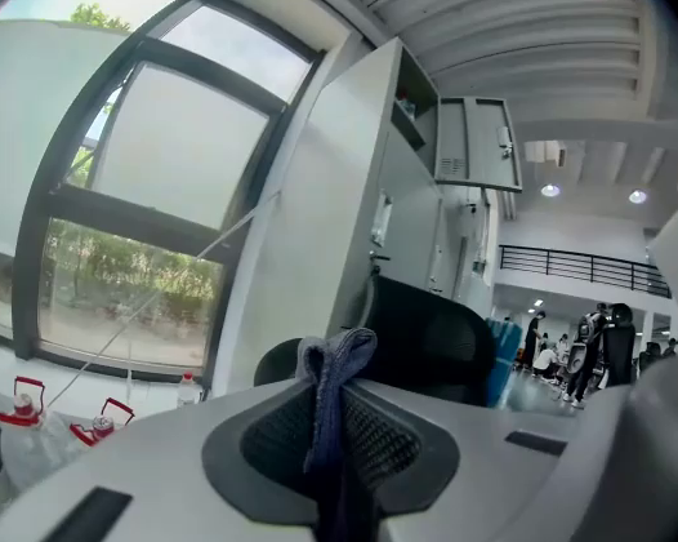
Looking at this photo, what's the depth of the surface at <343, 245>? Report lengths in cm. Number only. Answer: 33.4
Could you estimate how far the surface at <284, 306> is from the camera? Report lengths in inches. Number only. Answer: 16.7
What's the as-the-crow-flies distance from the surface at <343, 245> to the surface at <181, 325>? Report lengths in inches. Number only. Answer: 35.2
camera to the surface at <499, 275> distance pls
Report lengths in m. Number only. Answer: 5.247
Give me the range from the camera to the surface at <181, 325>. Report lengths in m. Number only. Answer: 0.731
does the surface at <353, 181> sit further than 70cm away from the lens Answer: no
